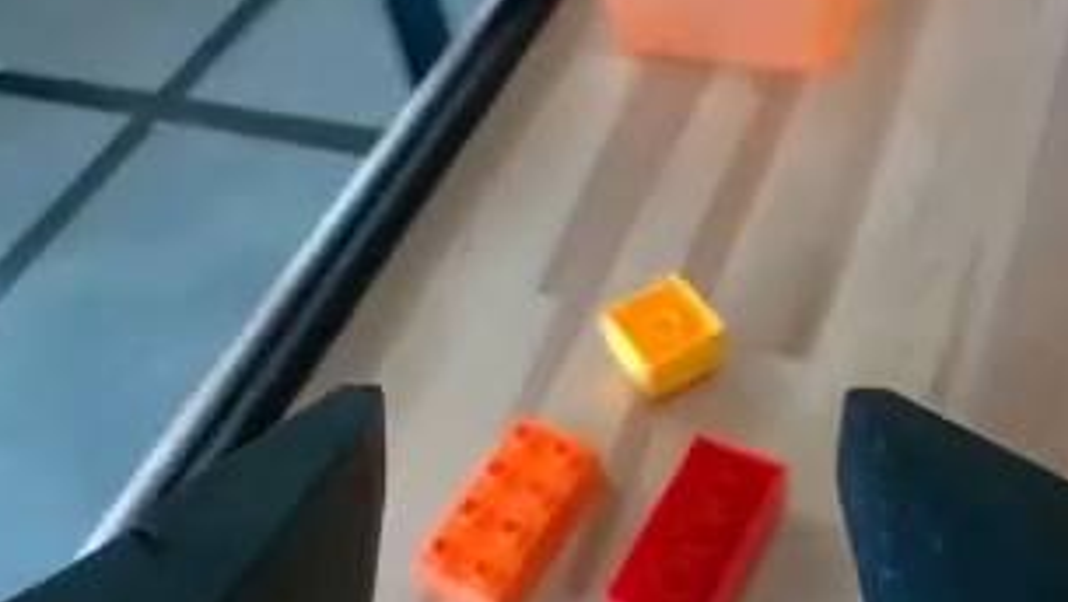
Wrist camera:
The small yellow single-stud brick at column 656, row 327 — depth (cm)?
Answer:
40.5
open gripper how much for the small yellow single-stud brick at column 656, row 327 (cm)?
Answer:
3.9
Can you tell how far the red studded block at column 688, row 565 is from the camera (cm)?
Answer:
34.1
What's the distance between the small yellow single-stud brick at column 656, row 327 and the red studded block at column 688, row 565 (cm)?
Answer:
9.2
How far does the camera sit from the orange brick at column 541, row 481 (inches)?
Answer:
14.5
